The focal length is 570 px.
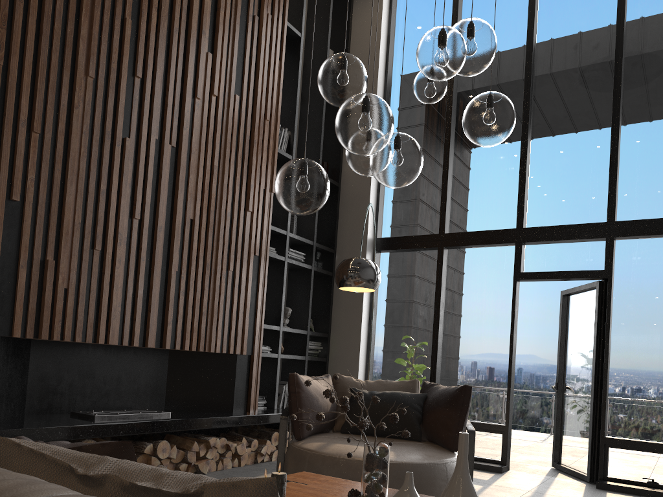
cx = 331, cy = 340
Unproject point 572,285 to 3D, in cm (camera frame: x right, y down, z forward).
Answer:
(945, -216, 2221)

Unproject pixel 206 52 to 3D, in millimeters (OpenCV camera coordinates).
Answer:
(-1054, -2429, 4767)

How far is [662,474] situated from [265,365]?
3.94 metres

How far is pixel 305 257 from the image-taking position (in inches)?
257

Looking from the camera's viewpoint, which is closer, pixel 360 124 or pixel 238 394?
pixel 360 124

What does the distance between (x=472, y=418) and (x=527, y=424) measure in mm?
4645

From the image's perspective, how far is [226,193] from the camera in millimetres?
5054

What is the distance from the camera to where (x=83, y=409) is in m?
4.43

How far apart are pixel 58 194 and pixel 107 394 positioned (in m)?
1.66

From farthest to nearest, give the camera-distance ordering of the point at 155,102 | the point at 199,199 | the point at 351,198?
1. the point at 351,198
2. the point at 199,199
3. the point at 155,102

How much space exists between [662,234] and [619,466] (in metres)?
2.19

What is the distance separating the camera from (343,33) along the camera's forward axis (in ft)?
23.0

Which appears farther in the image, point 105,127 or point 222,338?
point 222,338

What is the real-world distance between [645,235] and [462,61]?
400cm

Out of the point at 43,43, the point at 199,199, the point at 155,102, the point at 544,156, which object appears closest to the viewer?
the point at 43,43

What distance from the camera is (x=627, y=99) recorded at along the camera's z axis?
5.53 metres

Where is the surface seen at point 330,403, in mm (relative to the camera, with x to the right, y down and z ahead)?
(-8, 510, 4601)

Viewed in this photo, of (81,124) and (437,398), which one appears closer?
(81,124)

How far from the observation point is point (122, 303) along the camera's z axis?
417cm

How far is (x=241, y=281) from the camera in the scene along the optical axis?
523cm

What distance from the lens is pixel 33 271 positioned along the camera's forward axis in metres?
3.59

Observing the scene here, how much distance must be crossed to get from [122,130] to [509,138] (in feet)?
13.2

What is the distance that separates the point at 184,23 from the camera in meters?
4.56
